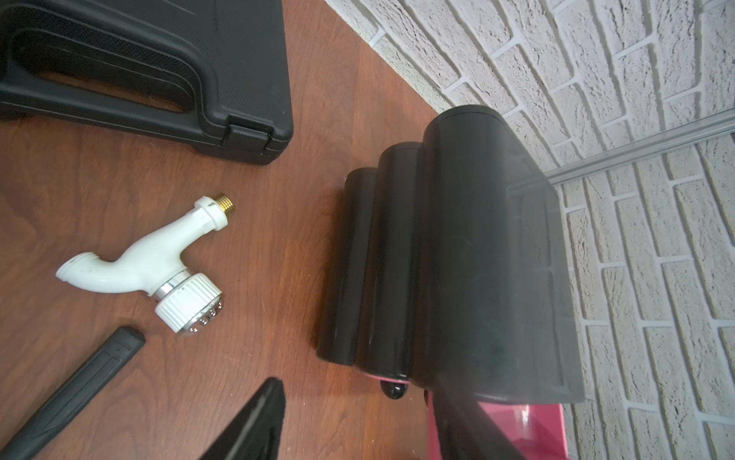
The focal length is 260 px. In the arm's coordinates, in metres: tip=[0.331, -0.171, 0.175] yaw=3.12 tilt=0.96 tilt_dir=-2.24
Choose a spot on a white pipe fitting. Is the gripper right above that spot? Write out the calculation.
White pipe fitting: pixel (149, 269)
Where the gripper would land: (232, 338)
Error right in the image ≈ -0.064 m
Error up in the image ≈ 0.048 m
Image right, in the arm's axes = (cos(yaw), sin(yaw)) = (cos(3.12), sin(3.12)) = (-1.000, 0.022)
Image up, in the arm's axes = (-sin(yaw), cos(yaw)) = (-0.022, -1.000)
Move = error right × image right + error up × image up = -0.064 × (-1.000, 0.022) + 0.048 × (-0.022, -1.000) = (0.063, -0.049) m
Target = tip + move = (0.331, -0.171) + (0.063, -0.049) = (0.394, -0.220) m
Length of the move = √(0.063² + (-0.049)²) = 0.080 m
Lined up (within 0.02 m)? 0.080 ≥ 0.02, so no
